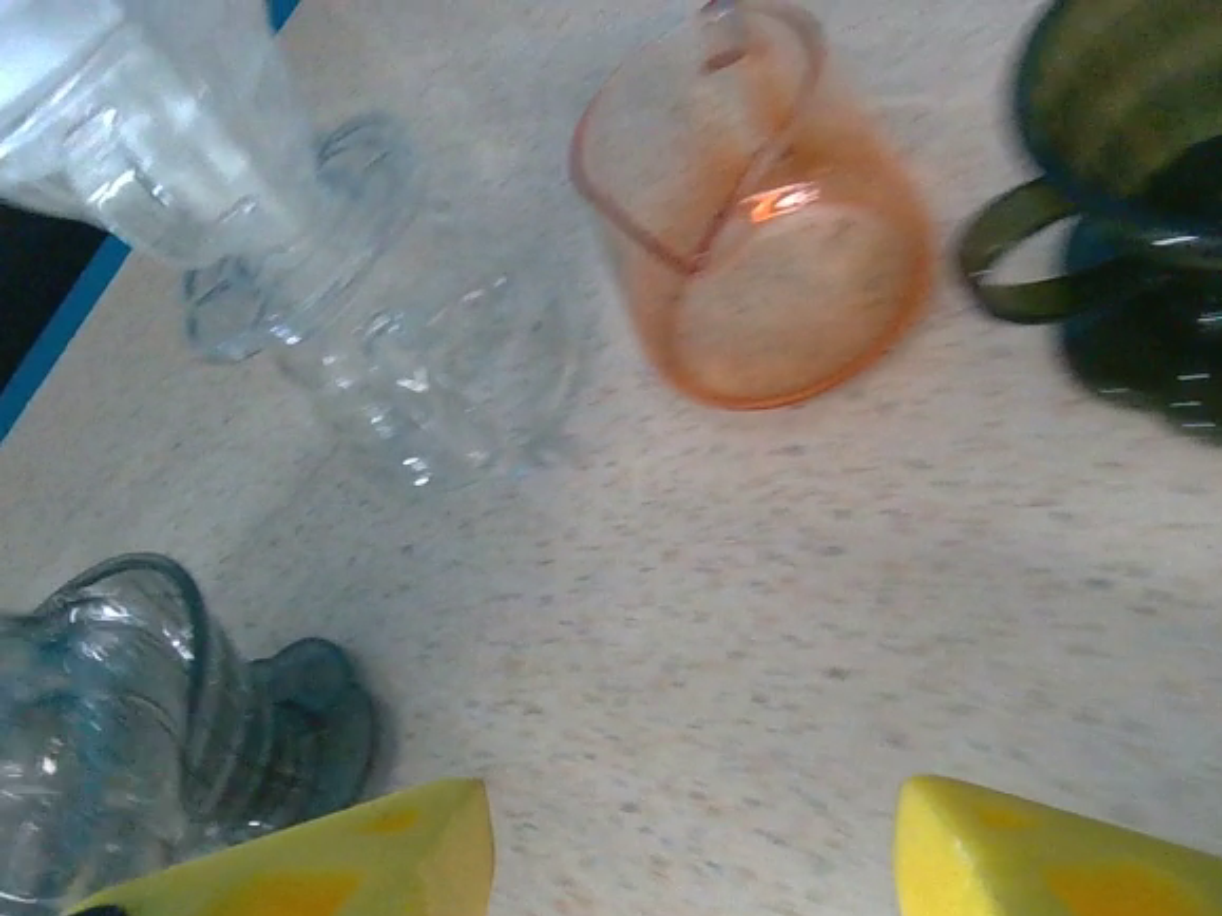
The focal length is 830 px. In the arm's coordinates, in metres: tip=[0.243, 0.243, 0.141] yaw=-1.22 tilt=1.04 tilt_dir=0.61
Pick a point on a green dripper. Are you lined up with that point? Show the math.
Green dripper: at (1182, 191)
Spot straight below the gripper: (910, 911)
Offset right in the picture ~ 0.100 m
Offset up in the picture ~ 0.163 m
Picture right, in the arm's axes = (cos(yaw), sin(yaw)) = (cos(-1.22), sin(-1.22)) = (0.344, -0.939)
Picture up, in the arm's axes = (-sin(yaw), cos(yaw)) = (0.939, 0.344)
Move = offset right * picture right + offset up * picture up = 0.100 * (0.344, -0.939) + 0.163 * (0.939, 0.344) = (0.187, -0.038) m
Goal = tip + move = (0.243, 0.243) + (0.187, -0.038) = (0.430, 0.205) m
Distance to move = sqrt(0.187**2 + (-0.038)**2) = 0.191 m
Lined up (within 0.02 m)? 0.191 >= 0.02, so no
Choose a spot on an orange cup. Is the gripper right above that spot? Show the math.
Orange cup: at (760, 233)
Spot straight below the gripper: (910, 911)
Offset right in the picture ~ -0.022 m
Offset up in the picture ~ 0.234 m
Picture right, in the arm's axes = (cos(yaw), sin(yaw)) = (cos(-1.22), sin(-1.22)) = (0.344, -0.939)
Picture up, in the arm's axes = (-sin(yaw), cos(yaw)) = (0.939, 0.344)
Move = offset right * picture right + offset up * picture up = -0.022 * (0.344, -0.939) + 0.234 * (0.939, 0.344) = (0.212, 0.101) m
Goal = tip + move = (0.243, 0.243) + (0.212, 0.101) = (0.455, 0.344) m
Distance to move = sqrt(0.212**2 + 0.101**2) = 0.235 m
Lined up (within 0.02 m)? 0.235 >= 0.02, so no
